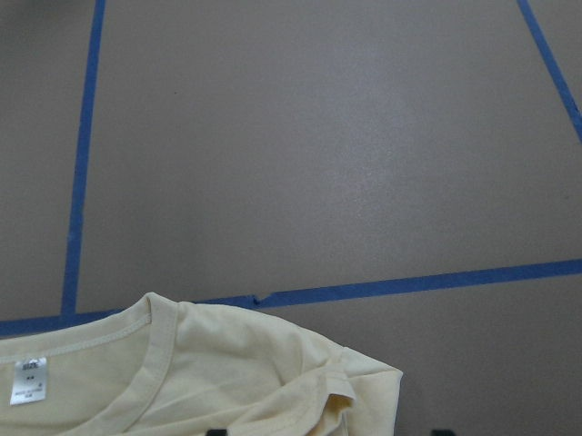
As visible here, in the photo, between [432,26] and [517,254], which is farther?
[432,26]

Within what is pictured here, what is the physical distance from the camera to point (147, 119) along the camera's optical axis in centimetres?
34.9

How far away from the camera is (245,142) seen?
1.106 ft

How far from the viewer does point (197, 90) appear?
36.0 centimetres

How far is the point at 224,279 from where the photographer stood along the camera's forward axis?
292 mm

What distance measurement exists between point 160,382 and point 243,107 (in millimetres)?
218

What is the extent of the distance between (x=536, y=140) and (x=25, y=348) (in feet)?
1.307

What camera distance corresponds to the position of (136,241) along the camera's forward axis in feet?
0.999

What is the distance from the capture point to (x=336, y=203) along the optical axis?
1.028 feet

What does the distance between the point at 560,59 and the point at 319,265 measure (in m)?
0.284

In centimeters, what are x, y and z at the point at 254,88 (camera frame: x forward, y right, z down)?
(35.9, -3.2, -11.0)

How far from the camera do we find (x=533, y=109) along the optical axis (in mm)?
344

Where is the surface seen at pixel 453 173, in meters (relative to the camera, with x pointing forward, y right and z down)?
(0.321, 0.123, -0.033)

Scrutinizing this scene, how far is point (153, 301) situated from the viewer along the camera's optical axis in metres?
0.277

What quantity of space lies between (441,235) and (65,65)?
351 millimetres

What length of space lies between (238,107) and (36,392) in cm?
24.8

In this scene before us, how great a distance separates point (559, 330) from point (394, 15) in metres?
0.297

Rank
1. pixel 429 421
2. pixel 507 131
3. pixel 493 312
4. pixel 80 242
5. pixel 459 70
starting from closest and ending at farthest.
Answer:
pixel 429 421 < pixel 493 312 < pixel 80 242 < pixel 507 131 < pixel 459 70

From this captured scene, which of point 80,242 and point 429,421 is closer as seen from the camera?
point 429,421

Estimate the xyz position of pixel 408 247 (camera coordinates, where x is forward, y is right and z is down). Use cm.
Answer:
(29.8, 8.3, 2.2)

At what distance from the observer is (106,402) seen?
10.18 inches

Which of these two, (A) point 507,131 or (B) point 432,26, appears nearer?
(A) point 507,131

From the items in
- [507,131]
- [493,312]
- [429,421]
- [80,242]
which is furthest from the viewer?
[507,131]
